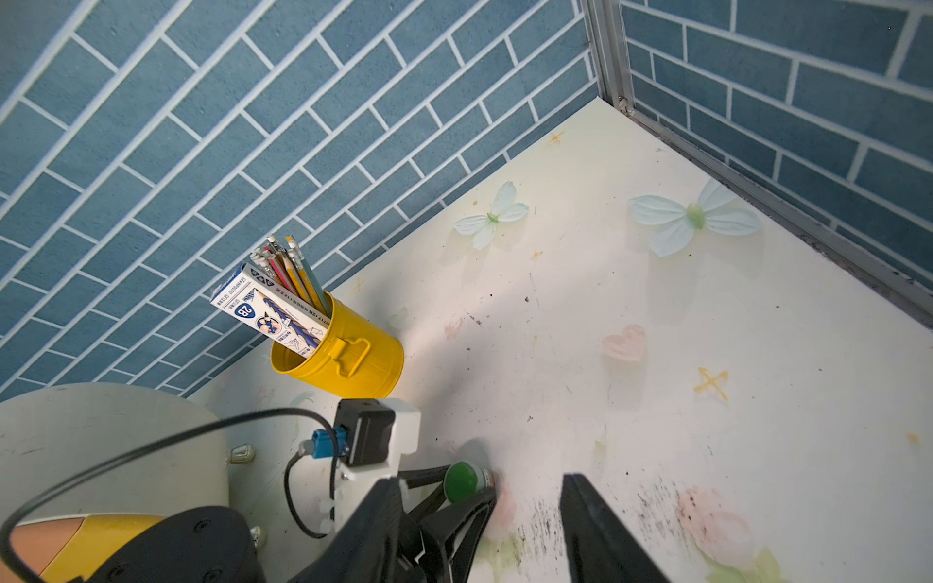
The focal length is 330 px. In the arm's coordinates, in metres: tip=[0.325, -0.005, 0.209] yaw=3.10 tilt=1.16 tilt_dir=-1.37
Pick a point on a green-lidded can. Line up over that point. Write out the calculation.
Green-lidded can: at (468, 476)
Where the gripper would land: (611, 532)
Error right in the picture ≈ -0.094 m
Error up in the picture ≈ 0.035 m
Picture right, in the arm's axes = (cos(yaw), sin(yaw)) = (cos(3.10), sin(3.10)) = (-0.999, 0.042)
Picture up, in the arm's axes = (-sin(yaw), cos(yaw)) = (-0.042, -0.999)
Move = error right × picture right + error up × picture up = -0.094 × (-0.999, 0.042) + 0.035 × (-0.042, -0.999) = (0.092, -0.039) m
Target = tip + move = (0.325, -0.005) + (0.092, -0.039) = (0.417, -0.044) m
Distance to move = √(0.092² + (-0.039)²) = 0.100 m
Lined up to begin with (within 0.02 m)? 0.100 ≥ 0.02, so no
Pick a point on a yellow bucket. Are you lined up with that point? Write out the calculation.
Yellow bucket: at (357, 359)
Where the gripper would land: (611, 532)
Error right in the picture ≈ -0.219 m
Error up in the picture ≈ 0.151 m
Picture right, in the arm's axes = (cos(yaw), sin(yaw)) = (cos(3.10), sin(3.10)) = (-0.999, 0.042)
Picture up, in the arm's axes = (-sin(yaw), cos(yaw)) = (-0.042, -0.999)
Move = error right × picture right + error up × picture up = -0.219 × (-0.999, 0.042) + 0.151 × (-0.042, -0.999) = (0.212, -0.160) m
Target = tip + move = (0.325, -0.005) + (0.212, -0.160) = (0.537, -0.165) m
Distance to move = √(0.212² + (-0.160)²) = 0.266 m
Lined up (within 0.02 m)? 0.266 ≥ 0.02, so no
